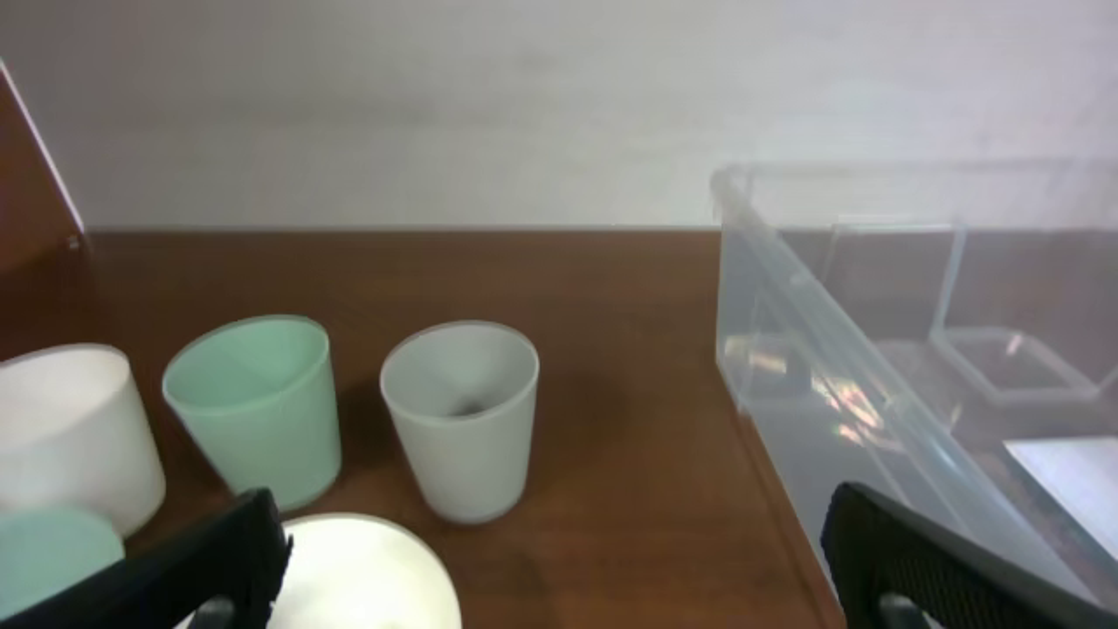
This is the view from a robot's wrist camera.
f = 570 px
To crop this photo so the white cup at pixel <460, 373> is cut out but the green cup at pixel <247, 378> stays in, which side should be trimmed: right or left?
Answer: right
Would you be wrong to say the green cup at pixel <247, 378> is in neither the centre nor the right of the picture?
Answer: no
